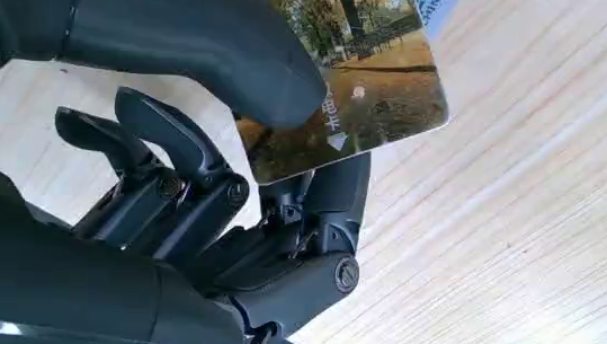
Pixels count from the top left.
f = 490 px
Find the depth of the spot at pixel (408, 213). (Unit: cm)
18.7cm
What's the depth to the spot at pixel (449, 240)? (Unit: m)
0.194m
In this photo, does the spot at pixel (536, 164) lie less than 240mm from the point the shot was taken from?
Yes
